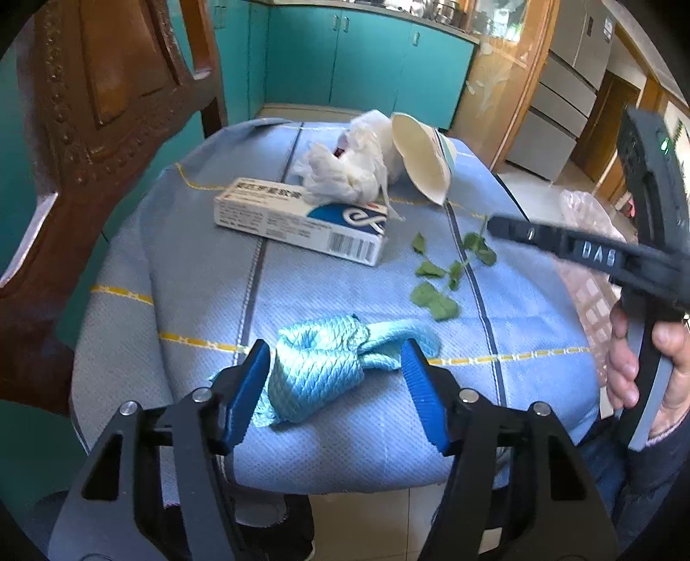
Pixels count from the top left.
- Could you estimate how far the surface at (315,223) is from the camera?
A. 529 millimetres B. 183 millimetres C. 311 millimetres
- B
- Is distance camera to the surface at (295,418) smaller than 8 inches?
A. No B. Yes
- B
